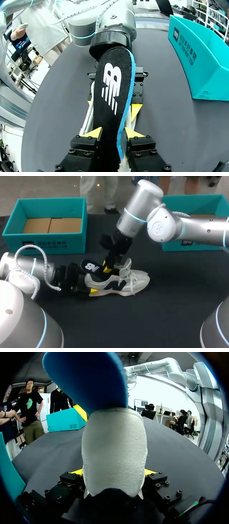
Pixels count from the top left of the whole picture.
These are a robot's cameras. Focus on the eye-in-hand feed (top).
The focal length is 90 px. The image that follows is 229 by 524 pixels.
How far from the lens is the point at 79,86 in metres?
0.30

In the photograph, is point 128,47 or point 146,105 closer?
point 128,47

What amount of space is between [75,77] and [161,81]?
0.982 feet

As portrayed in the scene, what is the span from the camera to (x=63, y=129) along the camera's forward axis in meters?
0.22

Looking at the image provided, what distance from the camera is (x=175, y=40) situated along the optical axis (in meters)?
0.29

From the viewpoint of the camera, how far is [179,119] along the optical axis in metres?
0.17

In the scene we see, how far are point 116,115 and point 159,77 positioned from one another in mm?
215

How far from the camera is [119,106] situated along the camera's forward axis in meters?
0.10

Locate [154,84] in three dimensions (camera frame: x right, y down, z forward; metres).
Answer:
(0.114, -0.005, 0.243)

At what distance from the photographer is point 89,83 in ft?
0.97

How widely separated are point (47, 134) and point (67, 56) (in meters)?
0.41

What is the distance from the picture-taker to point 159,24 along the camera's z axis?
0.54m

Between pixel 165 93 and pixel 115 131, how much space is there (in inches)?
7.51

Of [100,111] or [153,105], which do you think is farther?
[153,105]

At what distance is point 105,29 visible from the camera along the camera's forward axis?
7.13 inches

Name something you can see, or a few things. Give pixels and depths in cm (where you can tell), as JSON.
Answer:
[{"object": "shoebox", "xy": [203, 61]}, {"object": "insole", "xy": [113, 92], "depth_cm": 10.2}]

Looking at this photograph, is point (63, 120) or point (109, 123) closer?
point (109, 123)

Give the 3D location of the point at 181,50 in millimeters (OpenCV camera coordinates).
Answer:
(246, -136, 254)
